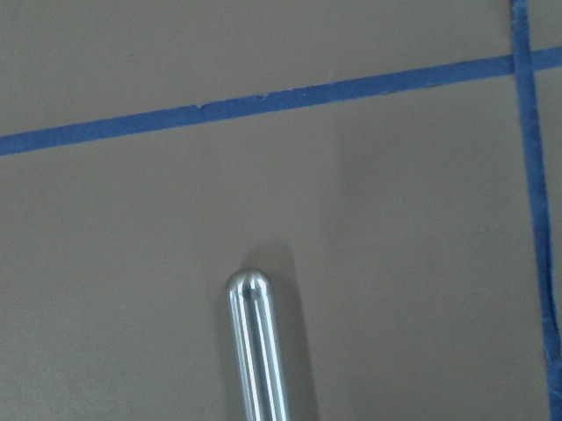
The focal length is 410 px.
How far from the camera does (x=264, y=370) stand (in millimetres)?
207

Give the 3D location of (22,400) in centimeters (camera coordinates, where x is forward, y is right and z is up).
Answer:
(22.7, -14.5, -10.5)

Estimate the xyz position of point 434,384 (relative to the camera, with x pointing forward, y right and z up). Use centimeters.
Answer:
(22.4, 8.4, -9.5)

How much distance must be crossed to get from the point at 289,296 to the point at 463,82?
14.3cm

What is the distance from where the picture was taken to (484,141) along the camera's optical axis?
0.210 meters

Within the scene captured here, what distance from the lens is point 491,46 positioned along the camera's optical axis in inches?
8.09

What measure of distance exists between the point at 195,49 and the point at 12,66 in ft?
0.307

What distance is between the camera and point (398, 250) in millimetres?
216

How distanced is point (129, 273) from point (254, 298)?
2.75 inches

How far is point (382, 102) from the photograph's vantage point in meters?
0.208

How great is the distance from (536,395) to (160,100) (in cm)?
25.9

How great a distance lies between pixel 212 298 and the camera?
21.9 cm

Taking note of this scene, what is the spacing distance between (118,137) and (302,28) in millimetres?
108

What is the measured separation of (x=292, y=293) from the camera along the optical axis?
21.9cm

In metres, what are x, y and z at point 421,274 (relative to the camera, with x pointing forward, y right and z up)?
(0.218, 0.075, -0.033)

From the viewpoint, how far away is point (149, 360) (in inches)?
8.80

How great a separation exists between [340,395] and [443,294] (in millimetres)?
79

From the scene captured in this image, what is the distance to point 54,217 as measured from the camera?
215mm
